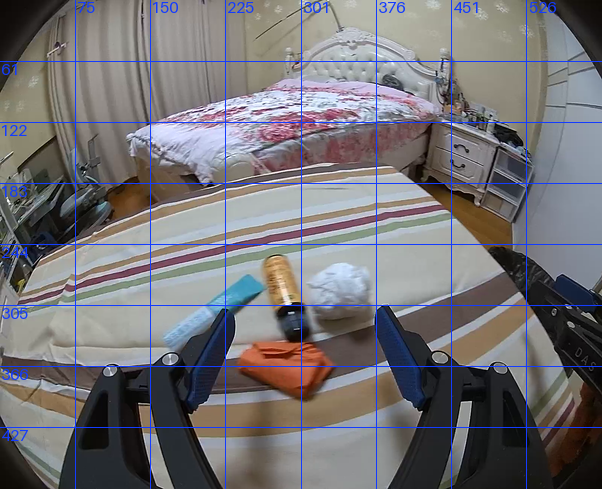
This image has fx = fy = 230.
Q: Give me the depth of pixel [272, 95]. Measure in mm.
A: Roughly 1499 mm.
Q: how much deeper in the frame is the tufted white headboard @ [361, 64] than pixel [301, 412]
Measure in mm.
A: Roughly 1488 mm.
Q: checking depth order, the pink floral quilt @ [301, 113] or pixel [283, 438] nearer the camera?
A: Pixel [283, 438].
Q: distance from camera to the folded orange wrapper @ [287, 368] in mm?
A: Roughly 131 mm.
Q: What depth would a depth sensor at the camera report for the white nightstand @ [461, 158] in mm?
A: Roughly 1296 mm.
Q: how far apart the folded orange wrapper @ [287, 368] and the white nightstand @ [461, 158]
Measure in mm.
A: Roughly 1810 mm.
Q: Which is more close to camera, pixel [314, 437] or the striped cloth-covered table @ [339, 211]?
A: Pixel [314, 437].
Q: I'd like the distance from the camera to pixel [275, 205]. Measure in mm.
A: Roughly 279 mm.
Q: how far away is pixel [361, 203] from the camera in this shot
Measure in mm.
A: Roughly 273 mm.
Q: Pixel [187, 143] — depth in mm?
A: Roughly 537 mm.
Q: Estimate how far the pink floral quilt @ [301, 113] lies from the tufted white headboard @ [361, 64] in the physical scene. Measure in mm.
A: Roughly 1704 mm.
